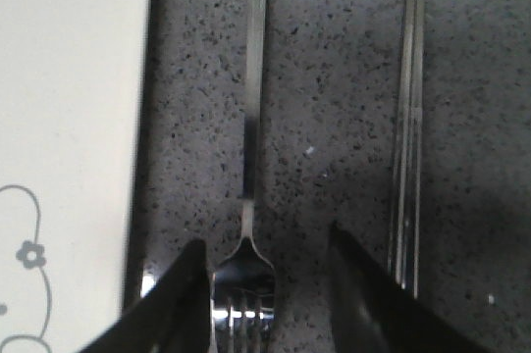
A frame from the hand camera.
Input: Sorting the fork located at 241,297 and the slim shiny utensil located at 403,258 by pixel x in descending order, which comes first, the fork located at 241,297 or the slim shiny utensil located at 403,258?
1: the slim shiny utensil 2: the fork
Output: 1
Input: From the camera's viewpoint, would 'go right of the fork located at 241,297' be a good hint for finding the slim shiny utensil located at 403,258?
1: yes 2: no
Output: 1
